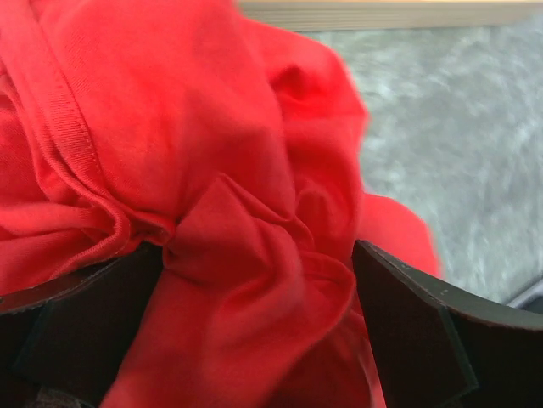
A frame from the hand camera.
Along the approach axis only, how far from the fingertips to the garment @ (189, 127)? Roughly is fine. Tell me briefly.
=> Roughly 0.01 m ahead of the tips.
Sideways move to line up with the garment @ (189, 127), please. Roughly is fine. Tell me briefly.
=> Around 0.02 m to the left.
